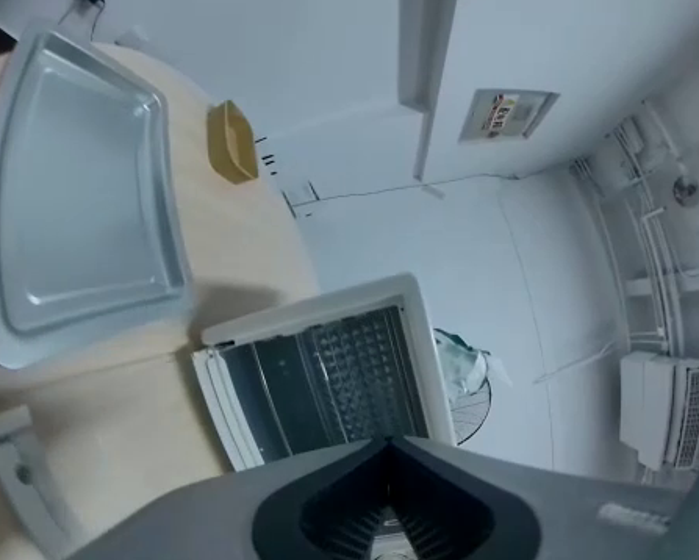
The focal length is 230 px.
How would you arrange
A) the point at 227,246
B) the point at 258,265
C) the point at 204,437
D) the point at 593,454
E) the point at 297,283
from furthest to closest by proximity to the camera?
the point at 593,454
the point at 297,283
the point at 258,265
the point at 227,246
the point at 204,437

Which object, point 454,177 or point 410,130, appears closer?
point 410,130

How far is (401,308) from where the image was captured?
0.23 metres

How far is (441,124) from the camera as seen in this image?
3.931 feet

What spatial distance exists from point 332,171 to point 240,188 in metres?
1.21

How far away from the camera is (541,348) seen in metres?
1.47

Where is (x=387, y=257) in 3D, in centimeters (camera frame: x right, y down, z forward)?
(27.9, -17.5, 178.8)

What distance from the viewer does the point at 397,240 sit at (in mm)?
1794

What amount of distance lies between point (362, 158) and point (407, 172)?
0.39 metres

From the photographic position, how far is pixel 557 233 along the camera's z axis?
5.223ft

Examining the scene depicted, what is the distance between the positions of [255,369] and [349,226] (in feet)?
5.44

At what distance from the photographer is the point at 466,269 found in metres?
1.69

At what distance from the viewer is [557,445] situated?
4.141 ft

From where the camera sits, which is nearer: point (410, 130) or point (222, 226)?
point (222, 226)

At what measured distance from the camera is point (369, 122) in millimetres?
1245

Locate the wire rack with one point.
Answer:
[347, 369]

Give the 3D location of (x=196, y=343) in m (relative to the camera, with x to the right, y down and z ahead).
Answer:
(-0.190, 0.070, 0.266)

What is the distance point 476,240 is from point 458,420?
1343 mm
